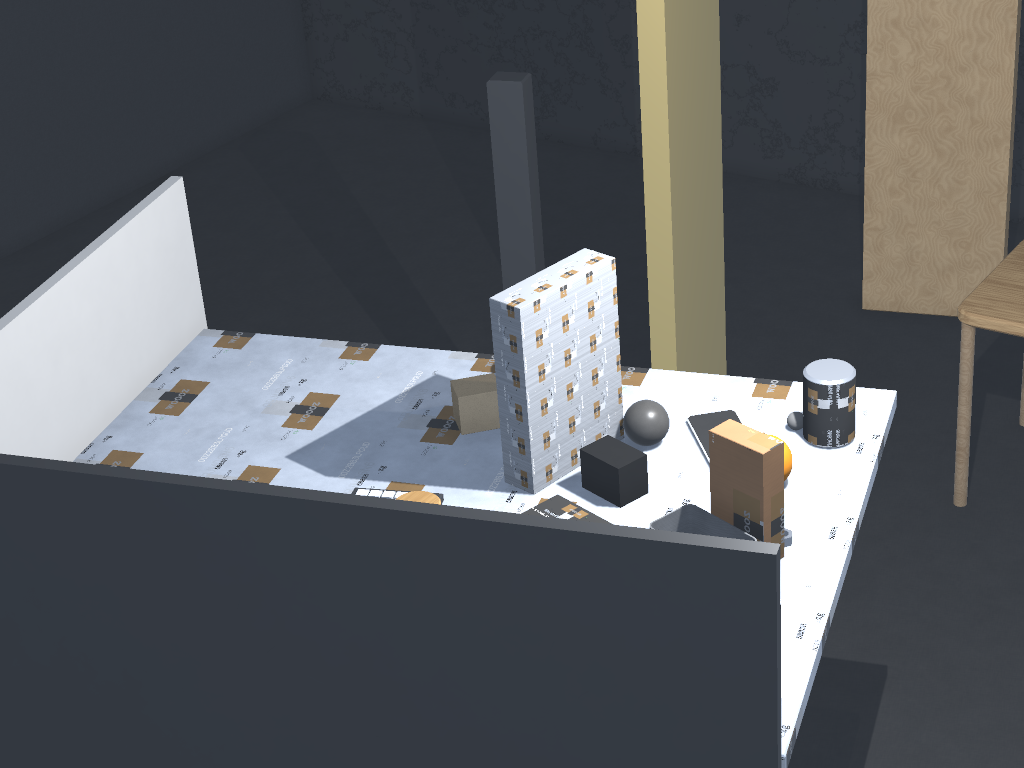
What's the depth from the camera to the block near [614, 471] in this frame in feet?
Around 8.5ft.

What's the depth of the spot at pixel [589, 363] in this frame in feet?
Around 8.8ft.

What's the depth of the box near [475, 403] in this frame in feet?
Around 9.2ft.

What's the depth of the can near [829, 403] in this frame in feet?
Around 8.8ft.

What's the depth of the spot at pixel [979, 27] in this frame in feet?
Around 14.6ft.

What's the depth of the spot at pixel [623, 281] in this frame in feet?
Around 16.8ft.

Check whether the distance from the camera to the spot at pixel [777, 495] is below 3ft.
No.

